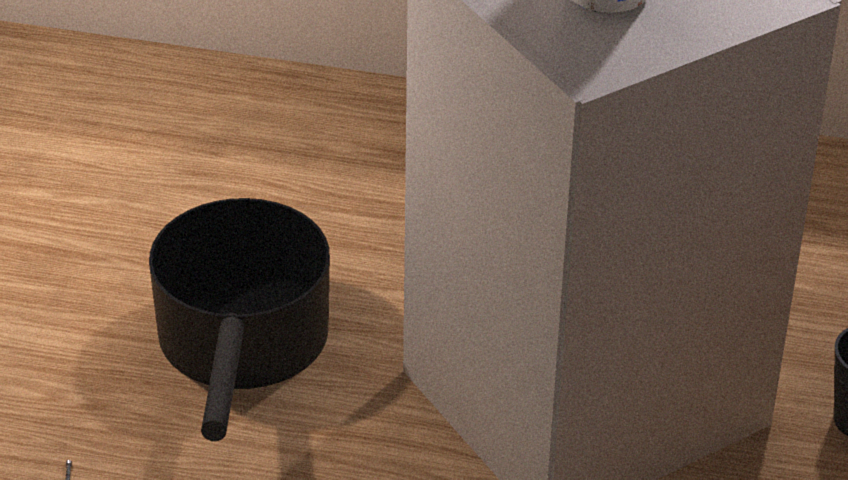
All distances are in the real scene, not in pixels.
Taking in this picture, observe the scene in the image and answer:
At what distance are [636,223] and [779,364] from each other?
30.9 cm

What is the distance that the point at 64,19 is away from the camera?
252.6 centimetres

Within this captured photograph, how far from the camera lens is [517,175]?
1.78 meters

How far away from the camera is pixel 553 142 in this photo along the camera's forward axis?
1713 mm

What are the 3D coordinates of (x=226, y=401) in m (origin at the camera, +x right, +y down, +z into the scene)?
(-0.170, 0.139, 1.922)

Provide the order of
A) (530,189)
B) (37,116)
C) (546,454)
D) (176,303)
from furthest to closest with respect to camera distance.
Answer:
(37,116)
(176,303)
(546,454)
(530,189)

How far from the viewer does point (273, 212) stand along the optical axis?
2165 millimetres

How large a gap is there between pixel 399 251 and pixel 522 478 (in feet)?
1.19

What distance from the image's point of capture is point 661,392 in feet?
6.37

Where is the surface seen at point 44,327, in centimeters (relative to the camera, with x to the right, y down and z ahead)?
(-36.7, 8.5, 215.9)

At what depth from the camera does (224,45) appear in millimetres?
2502

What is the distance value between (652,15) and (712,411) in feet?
1.39

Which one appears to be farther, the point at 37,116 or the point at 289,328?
the point at 37,116

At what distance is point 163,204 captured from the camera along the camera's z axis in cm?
230.3

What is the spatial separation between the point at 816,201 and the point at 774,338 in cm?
36.7

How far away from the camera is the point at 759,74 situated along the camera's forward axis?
5.774 ft

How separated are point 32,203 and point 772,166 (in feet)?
2.73

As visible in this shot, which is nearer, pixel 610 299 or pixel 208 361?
pixel 610 299

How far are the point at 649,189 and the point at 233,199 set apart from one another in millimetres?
536

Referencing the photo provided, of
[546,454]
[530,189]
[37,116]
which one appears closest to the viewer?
[530,189]

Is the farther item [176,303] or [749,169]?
[176,303]

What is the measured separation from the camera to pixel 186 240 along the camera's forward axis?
7.098 ft

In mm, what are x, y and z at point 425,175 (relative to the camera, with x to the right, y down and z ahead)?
(1, -56, 1929)
